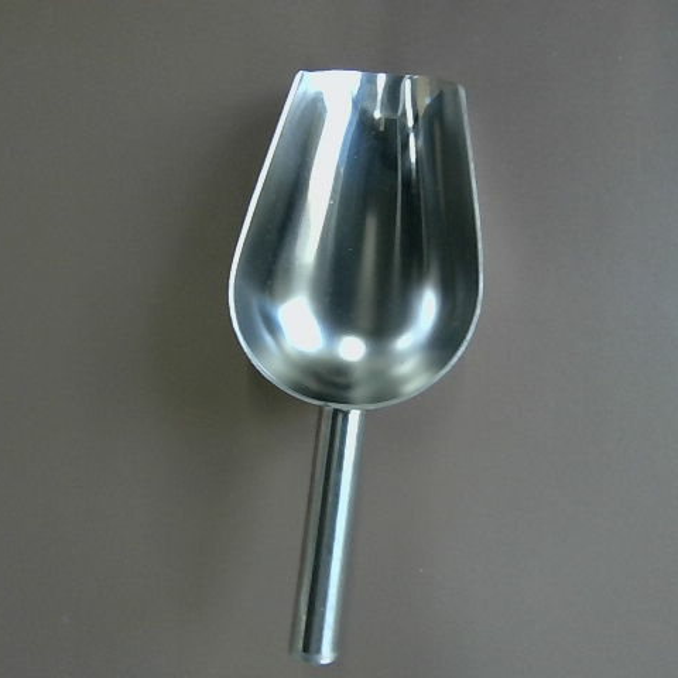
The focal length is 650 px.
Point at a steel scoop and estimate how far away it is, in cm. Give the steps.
Position in the image: (355, 295)
Edge pixels: (234, 328), (428, 386)
Apparent size = √((428 − 234)² + (386 − 328)²) = 202 px
Real size ≈ 7.6 cm
Distance = focal length × real size ÷ apparent size = 650 × 7.6 ÷ 202 = 24.5 cm
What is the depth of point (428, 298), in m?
0.260
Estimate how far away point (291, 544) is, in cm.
29.4
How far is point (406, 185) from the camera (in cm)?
26.8
